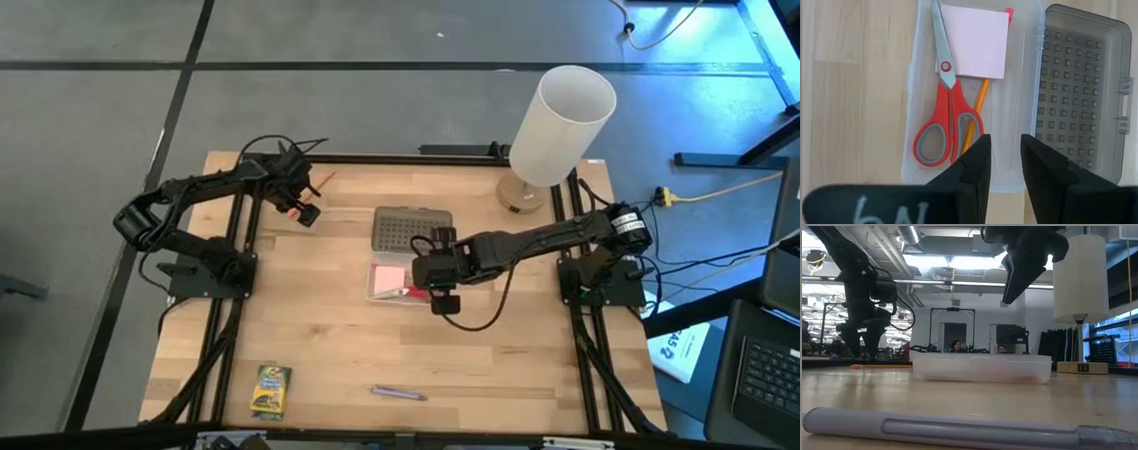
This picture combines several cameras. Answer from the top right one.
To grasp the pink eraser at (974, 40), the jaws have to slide left.
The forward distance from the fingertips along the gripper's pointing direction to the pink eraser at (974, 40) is 14.3 cm.
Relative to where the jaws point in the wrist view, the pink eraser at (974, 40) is 5.1 cm up.
